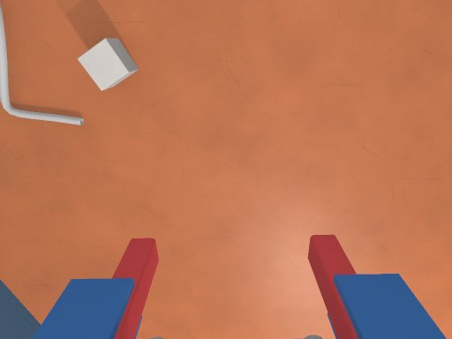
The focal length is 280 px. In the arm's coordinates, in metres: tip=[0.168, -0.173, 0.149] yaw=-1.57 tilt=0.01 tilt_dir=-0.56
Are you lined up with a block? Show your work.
Block: at (108, 63)
Going straight down, the gripper lands at: (229, 133)
Offset right in the image: about -0.092 m
Offset up in the image: about 0.067 m
Image right, in the arm's axes = (cos(yaw), sin(yaw)) = (cos(-1.57), sin(-1.57)) = (0.001, -1.000)
Image up, in the arm's axes = (-sin(yaw), cos(yaw)) = (1.000, 0.001)
Move = offset right * image right + offset up * image up = -0.092 * (0.001, -1.000) + 0.067 * (1.000, 0.001) = (0.067, 0.092) m
Target = tip + move = (0.168, -0.173) + (0.067, 0.092) = (0.235, -0.081) m
Distance to move = sqrt(0.067^2 + 0.092^2) = 0.114 m
Lined up (within 0.02 m)? 0.114 >= 0.02, so no
